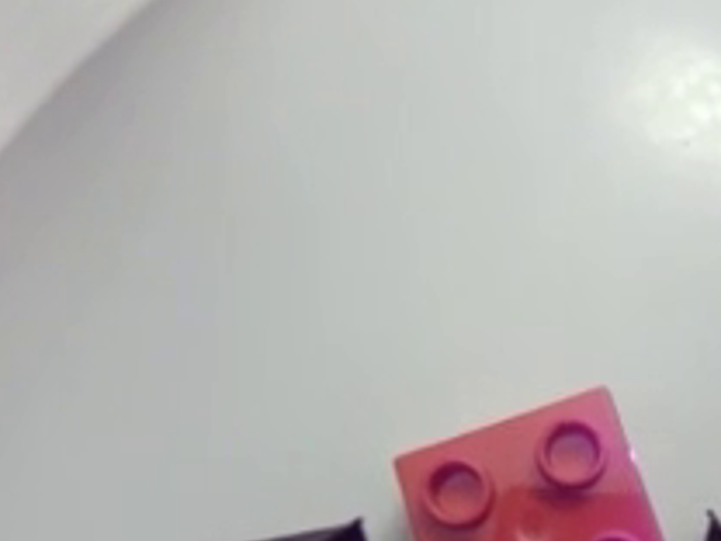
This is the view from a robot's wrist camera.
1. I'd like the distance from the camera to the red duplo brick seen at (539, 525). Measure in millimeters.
97 millimeters
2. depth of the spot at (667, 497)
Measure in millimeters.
111 millimeters
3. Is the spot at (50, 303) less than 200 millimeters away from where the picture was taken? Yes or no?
yes
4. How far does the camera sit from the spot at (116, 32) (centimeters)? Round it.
18 centimeters
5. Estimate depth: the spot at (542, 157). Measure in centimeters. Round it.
14 centimeters
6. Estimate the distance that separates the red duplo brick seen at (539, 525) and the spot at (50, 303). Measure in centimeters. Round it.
11 centimeters
